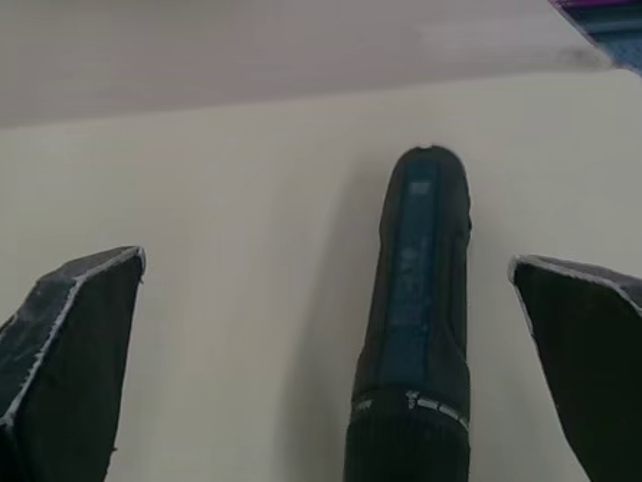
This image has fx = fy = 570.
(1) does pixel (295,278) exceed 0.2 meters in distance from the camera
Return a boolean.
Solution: True
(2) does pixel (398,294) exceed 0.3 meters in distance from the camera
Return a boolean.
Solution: False
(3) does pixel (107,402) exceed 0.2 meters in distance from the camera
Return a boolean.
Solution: False
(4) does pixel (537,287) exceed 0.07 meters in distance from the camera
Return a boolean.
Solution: True
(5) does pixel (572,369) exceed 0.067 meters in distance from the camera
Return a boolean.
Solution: True
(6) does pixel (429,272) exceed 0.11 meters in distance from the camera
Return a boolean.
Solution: True
